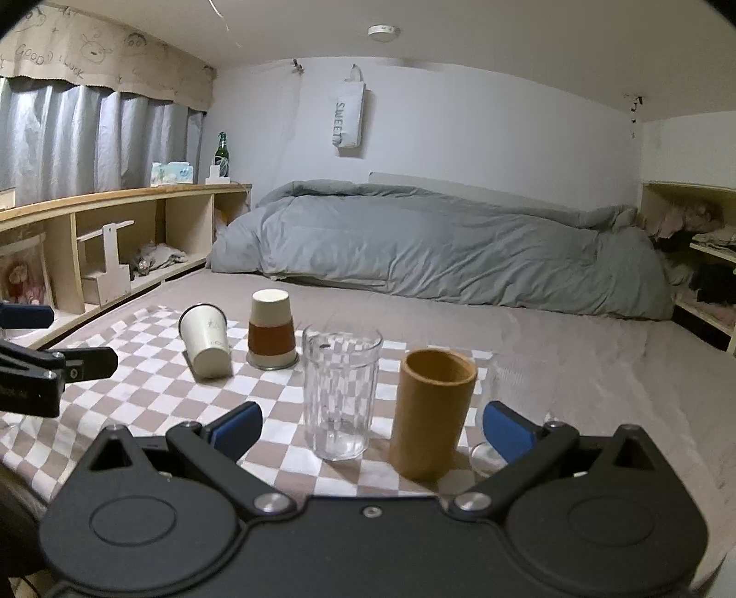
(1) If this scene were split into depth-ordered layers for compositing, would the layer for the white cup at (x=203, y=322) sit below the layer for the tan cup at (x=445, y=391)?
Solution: yes
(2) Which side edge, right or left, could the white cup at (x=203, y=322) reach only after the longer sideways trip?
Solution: right
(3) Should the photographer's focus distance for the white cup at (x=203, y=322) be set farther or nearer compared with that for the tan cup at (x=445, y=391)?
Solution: farther
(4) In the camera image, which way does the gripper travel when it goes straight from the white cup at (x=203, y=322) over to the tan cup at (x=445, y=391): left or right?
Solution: right
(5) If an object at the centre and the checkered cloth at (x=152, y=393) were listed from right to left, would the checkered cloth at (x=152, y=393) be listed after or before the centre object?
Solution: after
